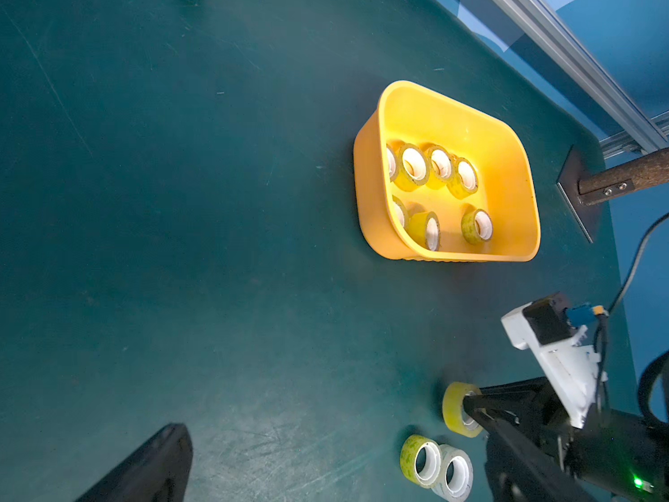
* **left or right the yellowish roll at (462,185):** Right
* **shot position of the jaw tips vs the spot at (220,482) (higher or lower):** Higher
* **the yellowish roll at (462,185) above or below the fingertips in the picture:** Above
